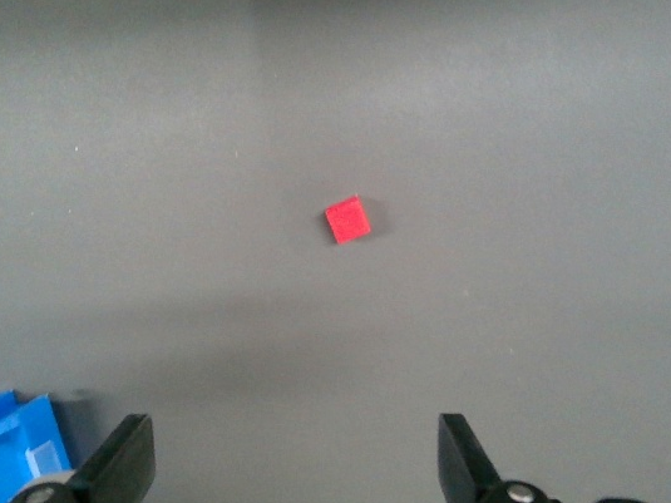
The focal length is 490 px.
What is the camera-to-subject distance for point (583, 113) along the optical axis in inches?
19.66

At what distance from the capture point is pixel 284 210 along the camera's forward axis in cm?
52.5

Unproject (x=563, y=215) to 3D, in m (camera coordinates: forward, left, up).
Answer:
(0.519, -0.240, 0.038)

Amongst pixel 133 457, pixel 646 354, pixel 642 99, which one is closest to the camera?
pixel 133 457

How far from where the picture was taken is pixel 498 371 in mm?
552

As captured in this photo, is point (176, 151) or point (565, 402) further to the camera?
point (565, 402)

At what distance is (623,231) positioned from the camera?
52.0cm

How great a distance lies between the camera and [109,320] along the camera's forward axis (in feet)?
1.81

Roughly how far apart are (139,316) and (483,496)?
512mm

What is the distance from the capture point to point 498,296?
0.54 metres

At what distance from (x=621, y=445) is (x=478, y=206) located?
0.33m

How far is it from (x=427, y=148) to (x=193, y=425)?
1.375ft

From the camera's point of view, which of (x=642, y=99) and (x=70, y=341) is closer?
(x=642, y=99)

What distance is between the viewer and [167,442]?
580 mm

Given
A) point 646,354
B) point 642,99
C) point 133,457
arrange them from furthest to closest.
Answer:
point 646,354 → point 642,99 → point 133,457

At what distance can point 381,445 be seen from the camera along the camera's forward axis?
0.57 meters

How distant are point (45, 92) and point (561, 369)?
642 mm

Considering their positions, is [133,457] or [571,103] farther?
[571,103]

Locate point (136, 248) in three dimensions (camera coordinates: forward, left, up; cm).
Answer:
(53.7, 22.4, 0.3)

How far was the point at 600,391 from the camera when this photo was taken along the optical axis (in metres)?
0.55

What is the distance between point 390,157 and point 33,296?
1.443ft

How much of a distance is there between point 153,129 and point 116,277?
173 millimetres

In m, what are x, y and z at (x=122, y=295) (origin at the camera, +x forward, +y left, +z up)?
(0.547, 0.245, -0.051)
